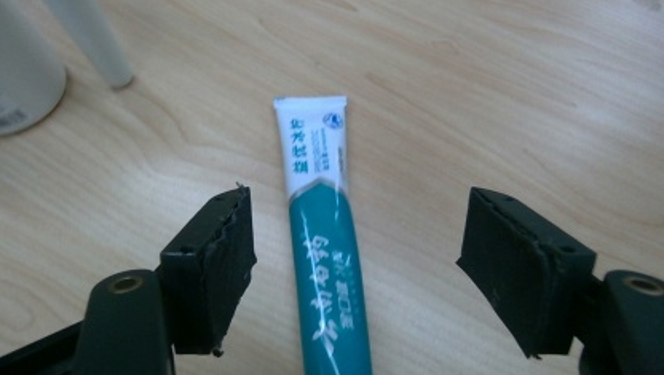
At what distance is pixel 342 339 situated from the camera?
15.2cm

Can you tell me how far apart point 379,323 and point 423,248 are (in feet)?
0.161

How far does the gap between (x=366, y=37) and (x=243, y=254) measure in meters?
0.218

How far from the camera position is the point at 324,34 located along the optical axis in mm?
255

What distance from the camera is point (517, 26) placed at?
278mm

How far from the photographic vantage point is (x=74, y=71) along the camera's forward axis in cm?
22.3

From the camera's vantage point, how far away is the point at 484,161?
22.5cm

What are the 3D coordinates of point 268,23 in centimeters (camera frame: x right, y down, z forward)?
(-4.6, -12.1, 25.4)

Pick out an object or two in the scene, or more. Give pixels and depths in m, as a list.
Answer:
- pale wood-grain tabletop (486, 93): 0.248 m
- teal-and-white plastic toothpaste tube (324, 260): 0.166 m

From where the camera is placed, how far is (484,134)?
233mm

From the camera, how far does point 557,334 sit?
0.070 m

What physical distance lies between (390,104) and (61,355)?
21.4cm

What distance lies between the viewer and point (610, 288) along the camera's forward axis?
62 mm

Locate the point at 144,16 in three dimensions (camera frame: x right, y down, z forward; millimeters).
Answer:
(-135, -123, 247)

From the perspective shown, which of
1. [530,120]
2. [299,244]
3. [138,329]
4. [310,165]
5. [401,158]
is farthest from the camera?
[530,120]

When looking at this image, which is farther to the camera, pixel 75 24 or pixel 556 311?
pixel 75 24

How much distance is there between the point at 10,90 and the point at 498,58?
310 mm
